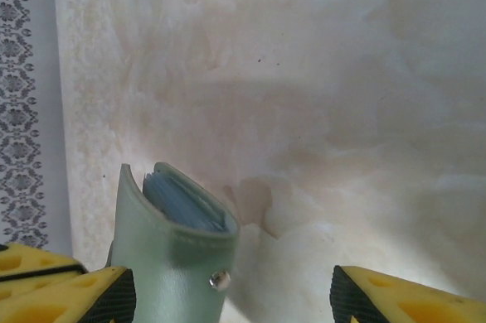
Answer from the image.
what's the in-plane offset to the holder near (177, 289) from the tool tip's line
Answer in a sentence.
Aligning the claw with the holder near (177, 289) in the gripper's own frame takes 1.8 centimetres left and 1.1 centimetres down.
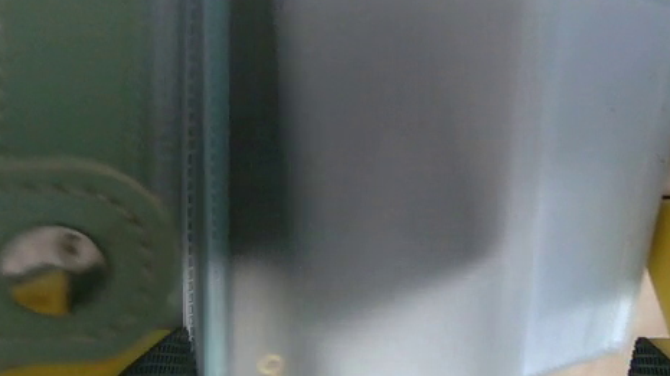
what's the in-plane offset to the holder near (58, 22) from the tool tip's line
Answer in a sentence.
Aligning the claw with the holder near (58, 22) in the gripper's own frame takes 4.8 centimetres left and 5.5 centimetres up.
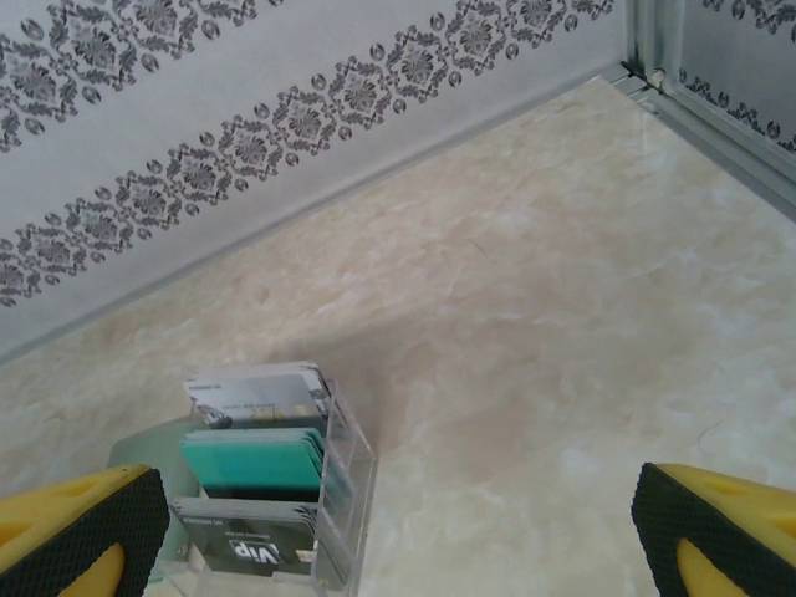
what's the in-plane offset to the holder near (342, 499) from the tool tip's line
Answer in a sentence.
Aligning the claw with the holder near (342, 499) in the gripper's own frame takes 3.0 centimetres left and 14.0 centimetres down.
